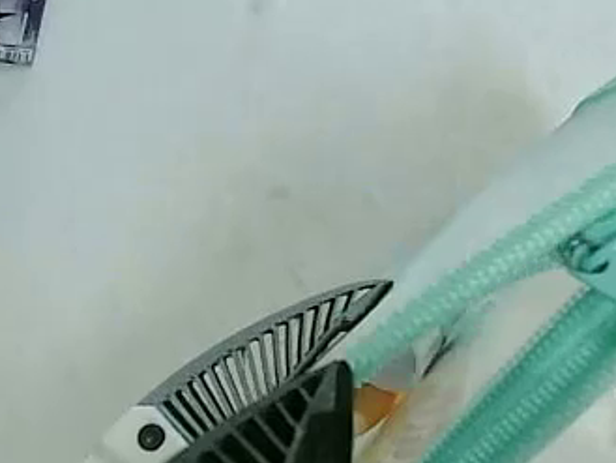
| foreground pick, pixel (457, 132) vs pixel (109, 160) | Pixel (457, 132). |
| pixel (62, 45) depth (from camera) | 47.3 centimeters. |
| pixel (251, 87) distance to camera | 41.8 centimeters. |
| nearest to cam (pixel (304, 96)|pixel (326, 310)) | Pixel (326, 310). |
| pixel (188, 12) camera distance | 44.9 centimeters. |
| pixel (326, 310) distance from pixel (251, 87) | 22.8 centimeters. |
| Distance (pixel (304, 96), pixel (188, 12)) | 8.9 centimeters. |
